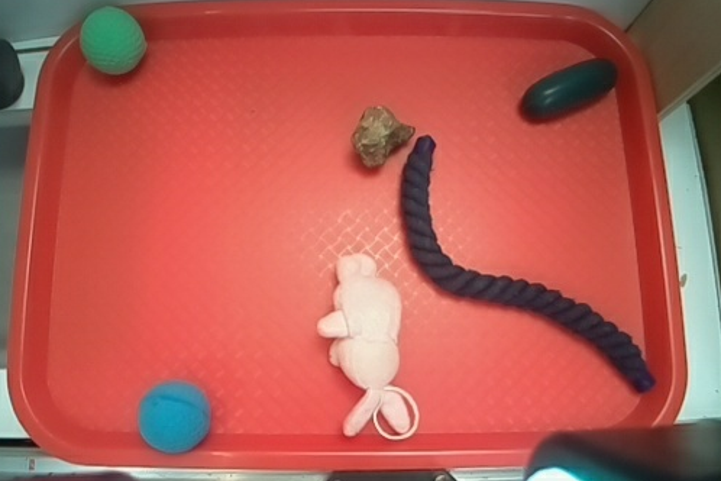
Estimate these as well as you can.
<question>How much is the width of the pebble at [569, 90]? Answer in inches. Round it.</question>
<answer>About 1 inch.</answer>
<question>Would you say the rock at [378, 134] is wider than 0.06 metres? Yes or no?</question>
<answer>No.</answer>
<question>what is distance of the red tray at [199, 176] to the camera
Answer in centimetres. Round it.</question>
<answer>About 31 centimetres.</answer>
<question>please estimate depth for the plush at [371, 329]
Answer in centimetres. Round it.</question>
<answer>About 26 centimetres.</answer>
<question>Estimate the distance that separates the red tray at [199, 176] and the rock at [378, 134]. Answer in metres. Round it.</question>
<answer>About 0.12 metres.</answer>
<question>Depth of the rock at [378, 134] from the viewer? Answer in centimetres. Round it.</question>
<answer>About 28 centimetres.</answer>
